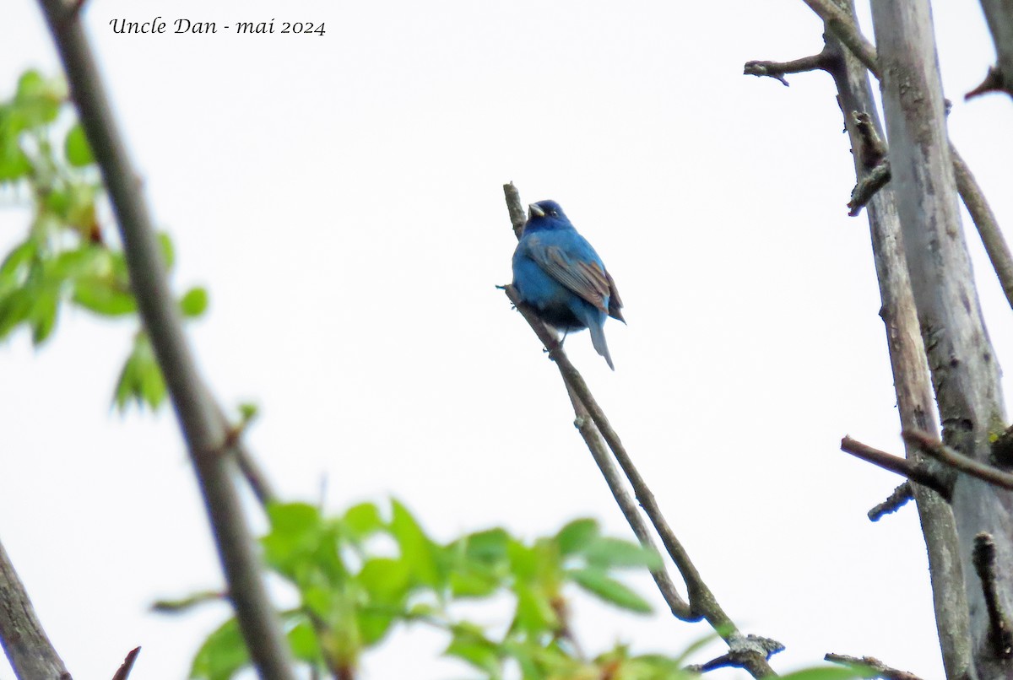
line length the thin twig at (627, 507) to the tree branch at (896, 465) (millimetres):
244
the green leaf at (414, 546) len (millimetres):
44
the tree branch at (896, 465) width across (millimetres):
10
